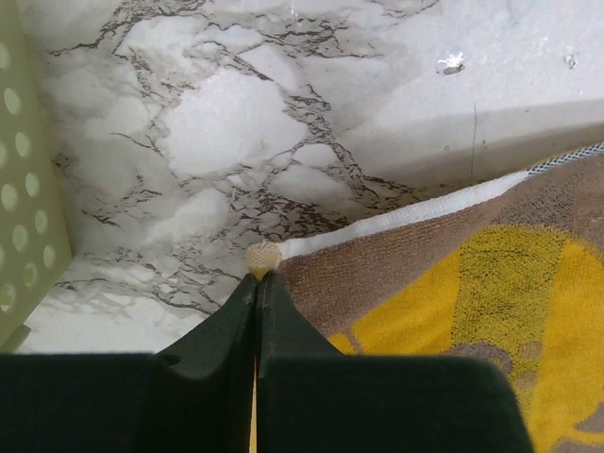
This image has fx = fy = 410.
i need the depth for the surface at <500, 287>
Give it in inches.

The surface at <500, 287> sits about 7.8 in away.

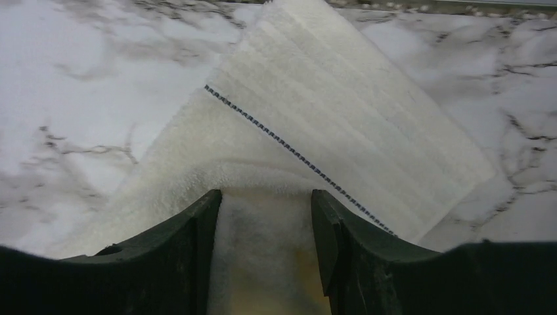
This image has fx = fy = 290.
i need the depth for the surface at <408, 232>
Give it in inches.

The surface at <408, 232> sits about 6.7 in away.

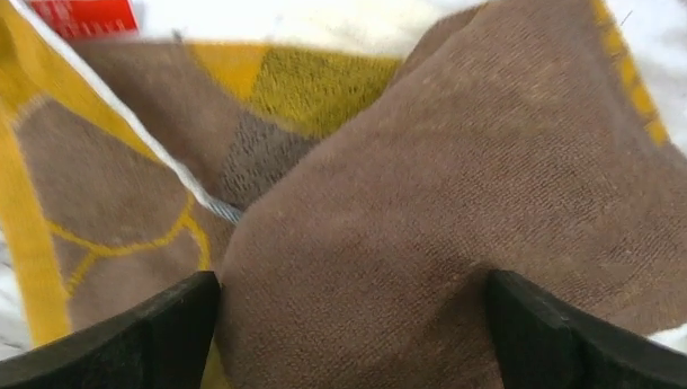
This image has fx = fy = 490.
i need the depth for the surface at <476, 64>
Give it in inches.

The surface at <476, 64> sits about 5.9 in away.

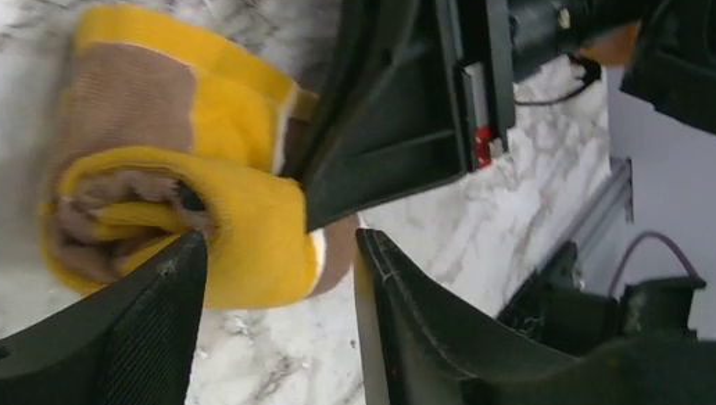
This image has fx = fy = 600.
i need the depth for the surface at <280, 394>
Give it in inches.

The surface at <280, 394> sits about 12.2 in away.

